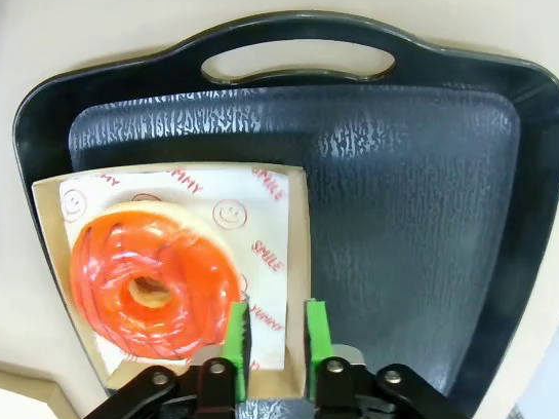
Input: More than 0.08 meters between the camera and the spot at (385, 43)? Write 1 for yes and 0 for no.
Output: 1
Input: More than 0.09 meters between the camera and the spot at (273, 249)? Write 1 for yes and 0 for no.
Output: 1
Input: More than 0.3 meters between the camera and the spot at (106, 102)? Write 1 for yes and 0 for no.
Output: 0
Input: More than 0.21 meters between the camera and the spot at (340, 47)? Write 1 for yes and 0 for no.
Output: 0
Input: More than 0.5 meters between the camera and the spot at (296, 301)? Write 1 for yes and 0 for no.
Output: 0
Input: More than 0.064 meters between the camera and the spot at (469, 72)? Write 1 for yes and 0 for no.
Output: 1
